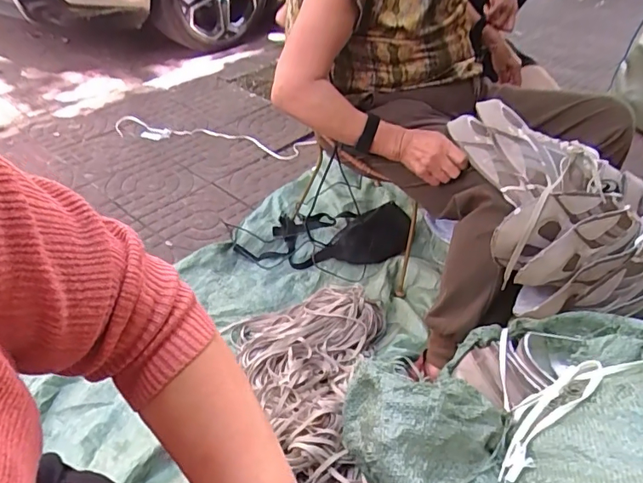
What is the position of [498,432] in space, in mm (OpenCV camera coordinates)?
(191, 206, 528)

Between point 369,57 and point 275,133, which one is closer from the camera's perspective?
point 369,57

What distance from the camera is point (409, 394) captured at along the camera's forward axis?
0.49m

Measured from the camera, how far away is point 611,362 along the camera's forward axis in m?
0.58

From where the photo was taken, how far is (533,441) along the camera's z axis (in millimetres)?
501

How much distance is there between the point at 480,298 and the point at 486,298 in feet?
0.04

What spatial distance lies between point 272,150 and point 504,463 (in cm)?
121.6

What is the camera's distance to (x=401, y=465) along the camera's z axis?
0.45m

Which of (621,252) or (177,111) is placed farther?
(177,111)

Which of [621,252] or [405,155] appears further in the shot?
[405,155]

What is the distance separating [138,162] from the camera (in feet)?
4.73

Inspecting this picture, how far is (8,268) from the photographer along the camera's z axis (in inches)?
9.04

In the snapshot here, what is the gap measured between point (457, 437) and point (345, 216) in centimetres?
86.1

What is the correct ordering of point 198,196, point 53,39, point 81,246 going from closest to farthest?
point 81,246, point 198,196, point 53,39

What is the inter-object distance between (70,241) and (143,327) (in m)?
0.07

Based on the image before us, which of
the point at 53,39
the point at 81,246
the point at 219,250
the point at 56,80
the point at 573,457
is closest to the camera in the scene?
the point at 81,246

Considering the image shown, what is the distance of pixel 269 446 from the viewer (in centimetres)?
31.5

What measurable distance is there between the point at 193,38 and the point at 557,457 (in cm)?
199.1

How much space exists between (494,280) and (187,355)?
0.56 meters

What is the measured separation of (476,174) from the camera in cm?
79.9

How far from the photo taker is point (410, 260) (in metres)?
1.20

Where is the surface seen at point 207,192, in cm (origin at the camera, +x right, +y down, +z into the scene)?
(-31.4, -13.4, 134.6)

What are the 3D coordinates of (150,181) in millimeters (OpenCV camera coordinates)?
(-488, -171, 1398)
